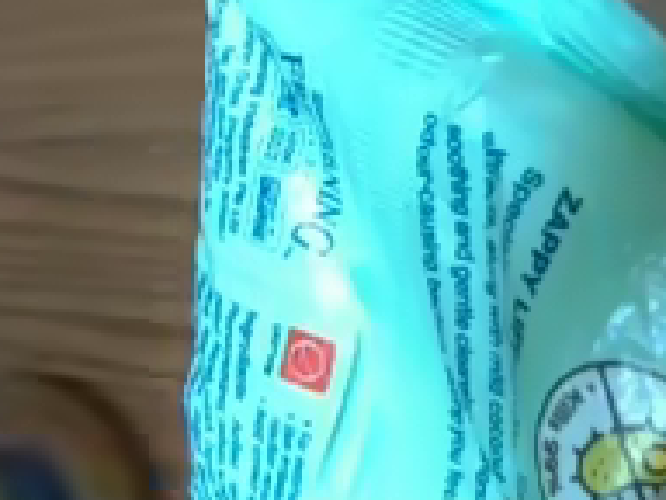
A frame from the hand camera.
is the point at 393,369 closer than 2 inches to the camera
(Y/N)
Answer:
N
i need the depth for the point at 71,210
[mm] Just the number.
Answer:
295
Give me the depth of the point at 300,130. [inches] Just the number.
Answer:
4.2
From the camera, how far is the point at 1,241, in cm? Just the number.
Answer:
30.6
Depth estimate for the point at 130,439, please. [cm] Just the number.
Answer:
29.2
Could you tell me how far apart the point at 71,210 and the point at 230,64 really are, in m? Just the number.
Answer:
0.191
